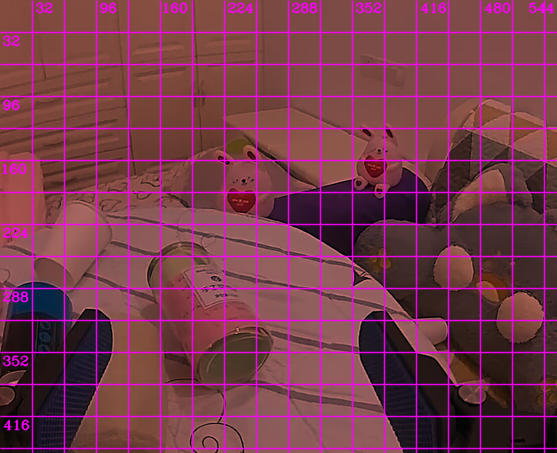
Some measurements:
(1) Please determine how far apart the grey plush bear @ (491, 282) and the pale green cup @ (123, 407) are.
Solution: I'd say 0.686 meters.
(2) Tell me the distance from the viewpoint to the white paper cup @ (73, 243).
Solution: 0.380 meters, roughly.
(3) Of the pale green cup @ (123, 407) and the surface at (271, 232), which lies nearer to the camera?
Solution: the pale green cup @ (123, 407)
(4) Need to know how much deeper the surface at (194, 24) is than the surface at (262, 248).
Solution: 1.319 meters, approximately.
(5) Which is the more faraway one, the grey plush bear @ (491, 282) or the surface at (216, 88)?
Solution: The surface at (216, 88) lies farther out.
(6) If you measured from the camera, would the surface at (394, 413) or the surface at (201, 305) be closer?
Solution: the surface at (394, 413)
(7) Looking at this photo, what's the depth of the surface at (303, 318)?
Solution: It's roughly 0.371 meters from the lens.
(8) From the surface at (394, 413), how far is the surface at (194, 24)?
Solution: Somewhere around 2.056 meters.
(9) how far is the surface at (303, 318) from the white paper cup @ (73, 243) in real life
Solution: About 0.251 meters, straight-line.
